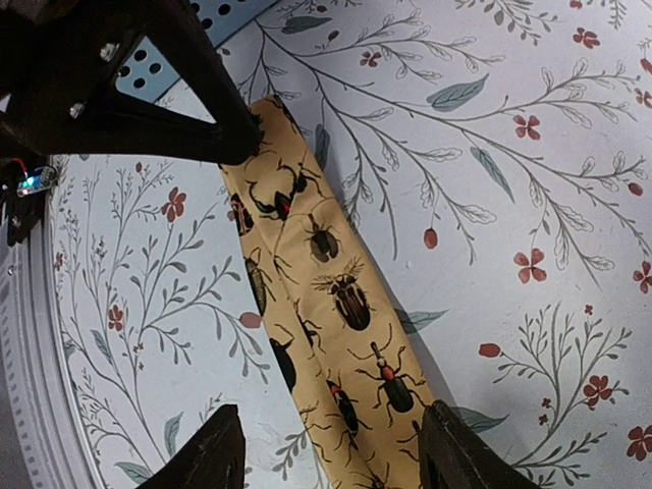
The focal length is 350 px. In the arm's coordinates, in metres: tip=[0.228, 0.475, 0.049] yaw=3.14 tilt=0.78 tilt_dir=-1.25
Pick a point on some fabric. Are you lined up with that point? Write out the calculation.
Fabric: at (349, 367)
Where the gripper would land, going straight down: (356, 403)
Gap right in the picture ≈ -0.001 m
Gap up in the picture ≈ 0.014 m
Picture right, in the arm's axes = (cos(yaw), sin(yaw)) = (cos(3.14), sin(3.14)) = (-1.000, 0.002)
Picture up, in the arm's axes = (-sin(yaw), cos(yaw)) = (-0.002, -1.000)
Move = gap right * picture right + gap up * picture up = -0.001 * (-1.000, 0.002) + 0.014 * (-0.002, -1.000) = (0.001, -0.014) m
Goal = tip + move = (0.228, 0.475) + (0.001, -0.014) = (0.229, 0.461) m
Length of the move = sqrt(0.001^2 + (-0.014)^2) = 0.014 m
Lined up (within 0.02 m)? 0.014 < 0.02, so yes
